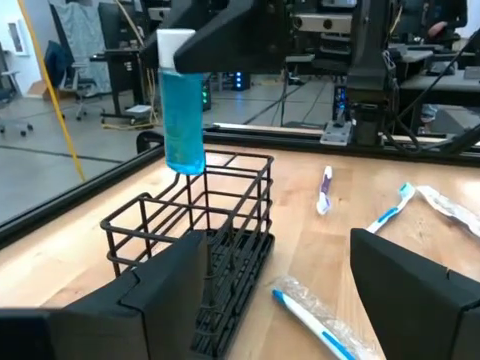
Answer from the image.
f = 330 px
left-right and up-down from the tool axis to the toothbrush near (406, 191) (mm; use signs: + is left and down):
-206, 104
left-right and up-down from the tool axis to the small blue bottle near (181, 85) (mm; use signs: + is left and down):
49, -44
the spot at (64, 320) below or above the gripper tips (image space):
below
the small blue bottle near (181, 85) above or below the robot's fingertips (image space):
above
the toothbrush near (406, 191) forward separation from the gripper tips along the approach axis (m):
0.311
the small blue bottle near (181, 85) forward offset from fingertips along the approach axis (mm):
107
